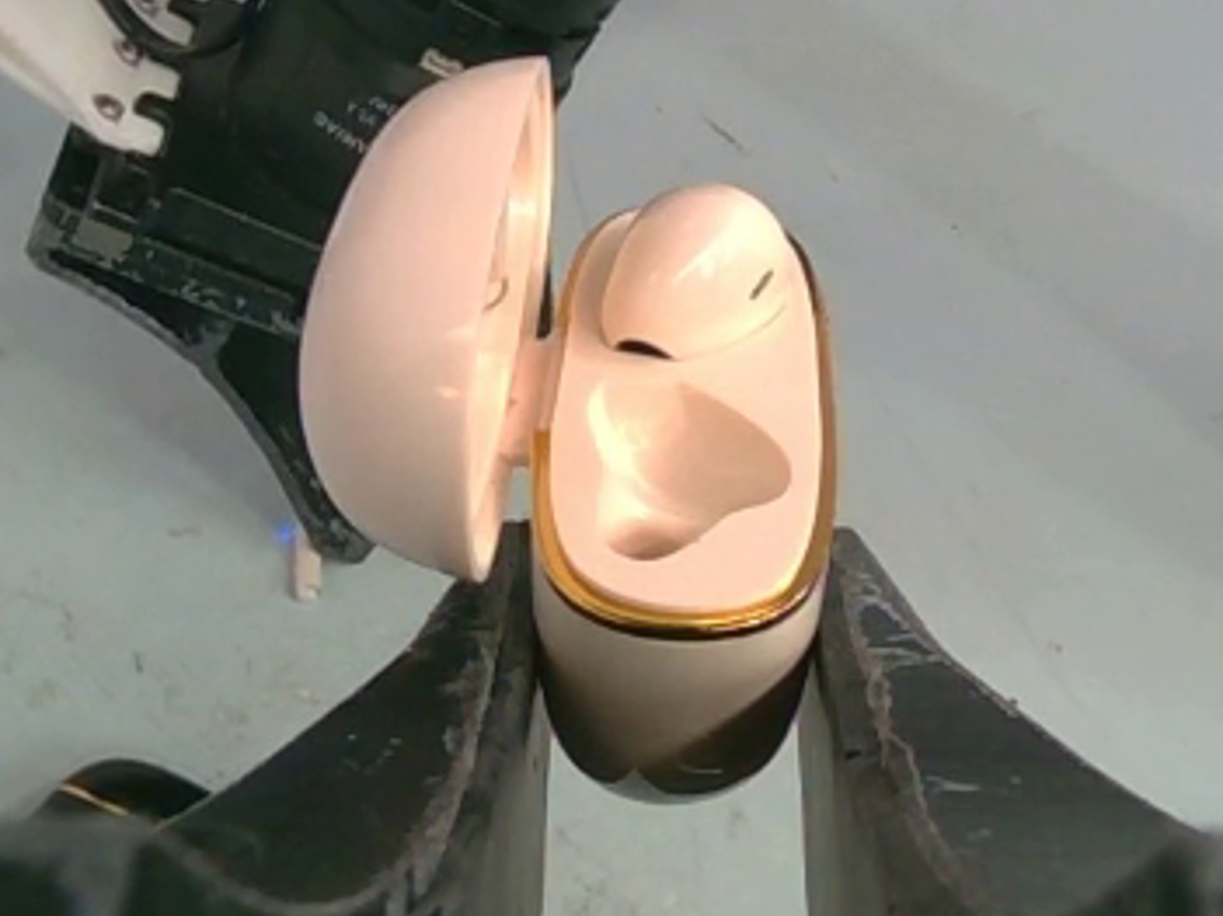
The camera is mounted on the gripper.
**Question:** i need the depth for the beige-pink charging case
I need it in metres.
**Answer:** 0.116

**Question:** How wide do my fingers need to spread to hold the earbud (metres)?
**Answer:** 0.015

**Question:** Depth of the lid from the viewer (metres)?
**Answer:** 0.104

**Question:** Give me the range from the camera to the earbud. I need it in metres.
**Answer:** 0.122

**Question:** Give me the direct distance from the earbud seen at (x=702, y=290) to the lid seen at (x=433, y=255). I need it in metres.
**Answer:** 0.026

